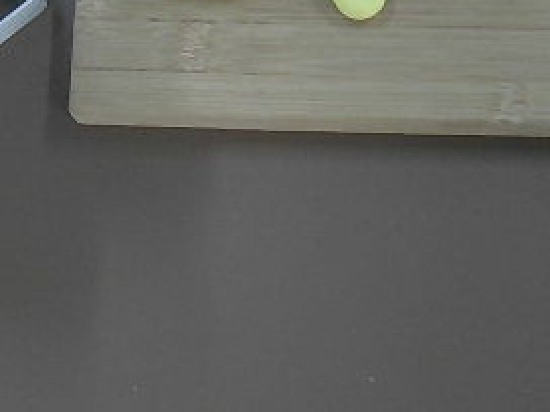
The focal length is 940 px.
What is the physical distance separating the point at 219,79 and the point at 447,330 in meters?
0.143

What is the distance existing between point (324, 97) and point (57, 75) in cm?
12.0

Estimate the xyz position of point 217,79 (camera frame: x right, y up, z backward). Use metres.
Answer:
(-0.025, 0.053, -0.404)

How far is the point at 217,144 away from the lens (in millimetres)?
414

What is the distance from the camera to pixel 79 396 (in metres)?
0.392

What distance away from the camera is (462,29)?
1.334 feet

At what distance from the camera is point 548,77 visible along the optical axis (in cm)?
40.2

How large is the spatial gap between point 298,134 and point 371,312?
84 mm

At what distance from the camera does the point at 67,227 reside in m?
0.407

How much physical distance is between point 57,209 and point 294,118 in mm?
110

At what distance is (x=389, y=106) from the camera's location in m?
0.401

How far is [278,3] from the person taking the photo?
41.0 centimetres

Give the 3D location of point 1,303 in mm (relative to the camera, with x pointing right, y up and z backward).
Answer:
(-119, -42, -400)

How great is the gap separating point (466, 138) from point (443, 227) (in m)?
0.040

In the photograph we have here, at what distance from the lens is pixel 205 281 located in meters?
0.402

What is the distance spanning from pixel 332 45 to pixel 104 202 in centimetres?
11.9

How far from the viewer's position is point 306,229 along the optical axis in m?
0.406

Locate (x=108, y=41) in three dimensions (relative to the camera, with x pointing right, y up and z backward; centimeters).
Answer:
(-7.2, 7.1, -40.8)
